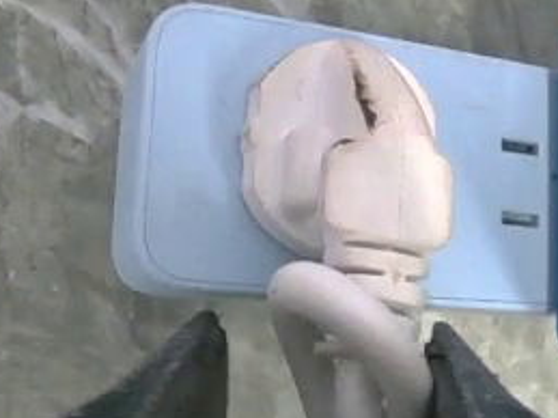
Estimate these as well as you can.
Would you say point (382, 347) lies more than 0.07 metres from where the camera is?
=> yes
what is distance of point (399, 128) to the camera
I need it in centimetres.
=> It's roughly 12.6 centimetres from the lens.
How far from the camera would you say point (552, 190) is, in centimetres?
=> 16.5 centimetres.
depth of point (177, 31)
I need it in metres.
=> It's roughly 0.137 metres from the lens.
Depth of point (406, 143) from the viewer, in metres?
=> Looks like 0.126 metres.
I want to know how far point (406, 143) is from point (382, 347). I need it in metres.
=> About 0.028 metres.
